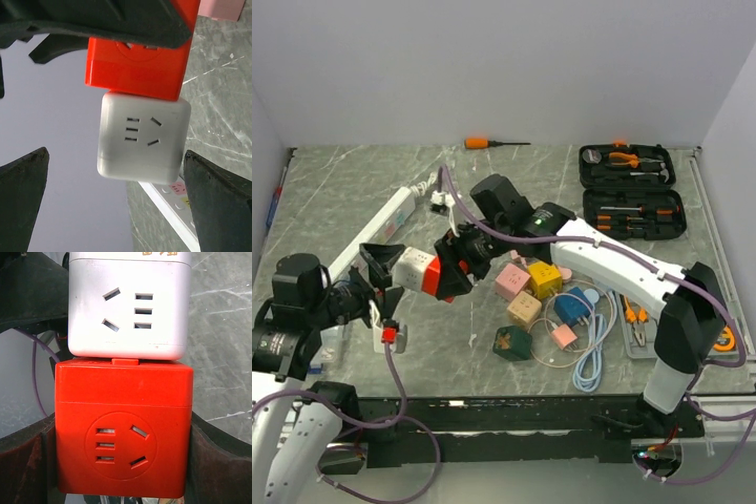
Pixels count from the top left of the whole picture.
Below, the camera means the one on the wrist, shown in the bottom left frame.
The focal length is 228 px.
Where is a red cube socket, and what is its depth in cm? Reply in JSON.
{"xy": [121, 436], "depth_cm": 9.6}
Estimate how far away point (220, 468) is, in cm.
6.4
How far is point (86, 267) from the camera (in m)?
0.099
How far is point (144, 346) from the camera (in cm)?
10.0
